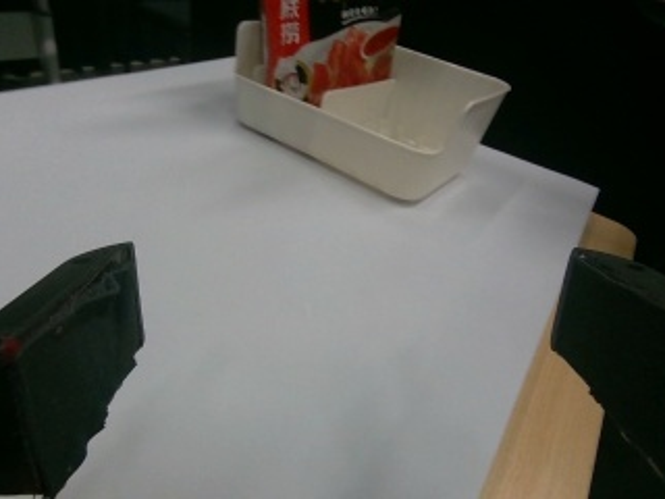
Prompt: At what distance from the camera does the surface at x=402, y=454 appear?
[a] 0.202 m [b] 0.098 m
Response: a

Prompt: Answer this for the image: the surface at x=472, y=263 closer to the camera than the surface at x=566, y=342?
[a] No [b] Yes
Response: a

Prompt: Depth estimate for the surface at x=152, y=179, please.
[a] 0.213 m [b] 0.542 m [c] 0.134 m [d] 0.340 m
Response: d

